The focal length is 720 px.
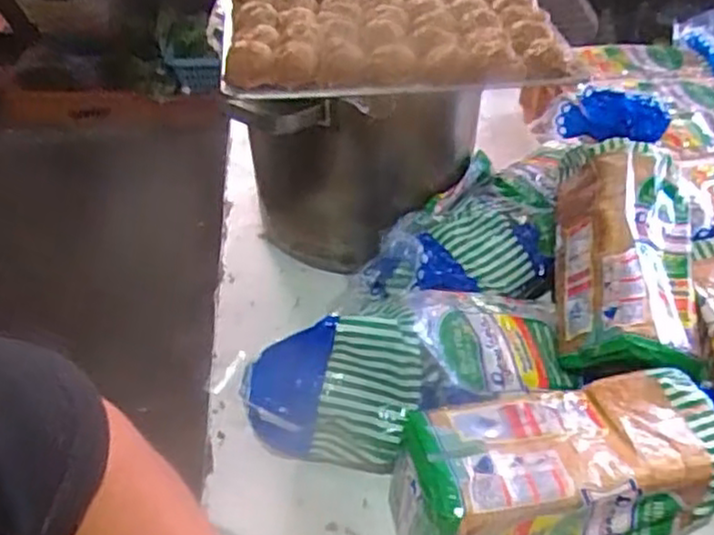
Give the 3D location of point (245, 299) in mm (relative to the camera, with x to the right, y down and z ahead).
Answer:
(-134, 38, 887)

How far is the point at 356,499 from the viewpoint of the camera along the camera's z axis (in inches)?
26.29

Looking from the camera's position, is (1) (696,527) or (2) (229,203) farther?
(2) (229,203)

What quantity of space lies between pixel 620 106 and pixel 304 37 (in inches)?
14.91

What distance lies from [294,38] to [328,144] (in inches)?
4.47

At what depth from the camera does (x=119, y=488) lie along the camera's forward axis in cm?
35.6

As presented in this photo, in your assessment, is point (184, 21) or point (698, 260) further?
point (184, 21)

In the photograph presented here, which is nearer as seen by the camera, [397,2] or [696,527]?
[696,527]

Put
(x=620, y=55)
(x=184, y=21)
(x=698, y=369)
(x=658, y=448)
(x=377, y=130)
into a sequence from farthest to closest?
(x=184, y=21) > (x=620, y=55) > (x=377, y=130) > (x=698, y=369) > (x=658, y=448)

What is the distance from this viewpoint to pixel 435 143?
784 mm

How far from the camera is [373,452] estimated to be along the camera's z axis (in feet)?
2.119

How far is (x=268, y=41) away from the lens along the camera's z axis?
65.5 cm

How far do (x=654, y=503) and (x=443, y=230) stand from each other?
351 mm

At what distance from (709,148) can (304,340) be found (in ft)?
2.065

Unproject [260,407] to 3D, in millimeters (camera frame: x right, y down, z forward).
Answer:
(-85, 125, 661)

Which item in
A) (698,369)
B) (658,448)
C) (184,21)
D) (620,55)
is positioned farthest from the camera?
(184,21)

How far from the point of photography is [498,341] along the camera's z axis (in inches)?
26.96

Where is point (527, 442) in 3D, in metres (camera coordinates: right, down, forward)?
(0.140, 0.144, 0.585)

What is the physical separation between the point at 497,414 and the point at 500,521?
0.100 meters

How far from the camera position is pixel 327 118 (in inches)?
28.23

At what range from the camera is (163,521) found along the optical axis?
1.187 feet

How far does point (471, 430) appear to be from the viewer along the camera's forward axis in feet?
1.923

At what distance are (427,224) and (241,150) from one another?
0.437 meters
